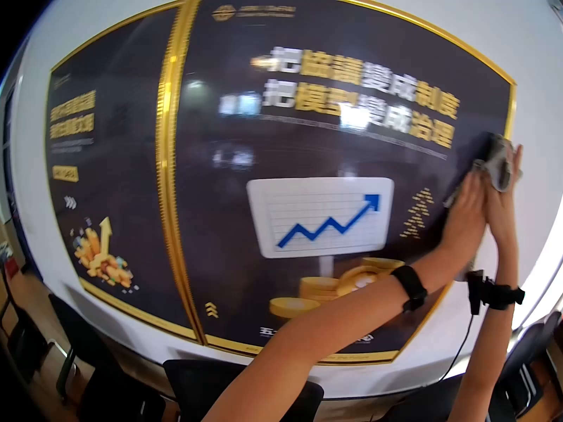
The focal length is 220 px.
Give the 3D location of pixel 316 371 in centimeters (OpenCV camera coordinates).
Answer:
(7.5, 40.1, 42.9)

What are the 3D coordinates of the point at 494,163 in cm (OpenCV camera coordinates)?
(26.9, -6.5, 17.0)

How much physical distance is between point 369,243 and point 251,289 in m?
0.797

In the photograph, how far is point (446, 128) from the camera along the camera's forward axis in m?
0.201

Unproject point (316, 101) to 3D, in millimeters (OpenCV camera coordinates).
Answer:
(36, -121, 216)

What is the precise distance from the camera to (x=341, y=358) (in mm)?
410

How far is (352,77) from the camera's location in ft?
0.649

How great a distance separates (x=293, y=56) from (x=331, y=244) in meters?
0.243

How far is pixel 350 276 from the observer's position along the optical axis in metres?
0.306

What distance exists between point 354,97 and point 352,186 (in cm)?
10.7

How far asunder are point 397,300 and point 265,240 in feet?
0.610

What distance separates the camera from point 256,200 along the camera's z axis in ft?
0.893

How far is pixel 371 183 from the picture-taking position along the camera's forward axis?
24.9 centimetres

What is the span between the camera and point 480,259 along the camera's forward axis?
237 mm

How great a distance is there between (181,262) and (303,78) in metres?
0.324

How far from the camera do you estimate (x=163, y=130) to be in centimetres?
24.7

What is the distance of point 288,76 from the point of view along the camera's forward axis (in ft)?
0.681
